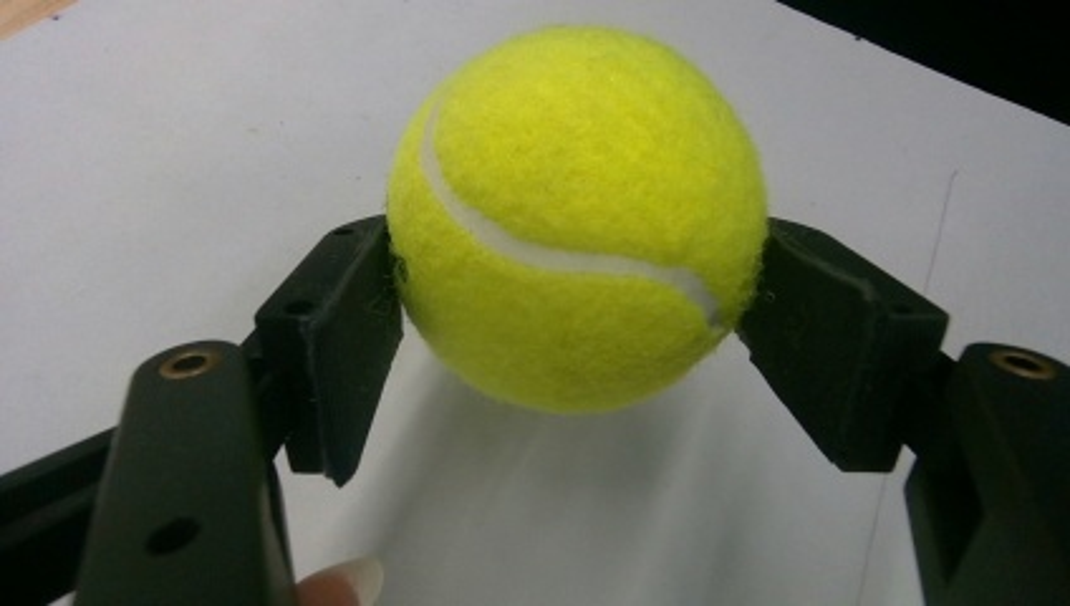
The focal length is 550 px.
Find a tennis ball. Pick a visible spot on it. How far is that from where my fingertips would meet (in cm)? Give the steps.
Where the fingertips would meet: at (558, 279), depth ≈ 10.8 cm
Tennis ball: at (576, 193), depth ≈ 6.5 cm
Ahead = object depth − fingertip depth = 6.5 − 10.8 = -4.3 cm
Right of the fingertips ≈ 0.0 cm
Down from the fingertips ≈ -0.8 cm
Straight-line distance = √(ahead² + right² + down²) = √((-4.3)² + 0.0² + (-0.8)²) = 4.4 cm
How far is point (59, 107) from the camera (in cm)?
16.7
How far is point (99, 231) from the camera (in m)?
0.148
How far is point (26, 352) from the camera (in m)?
0.130
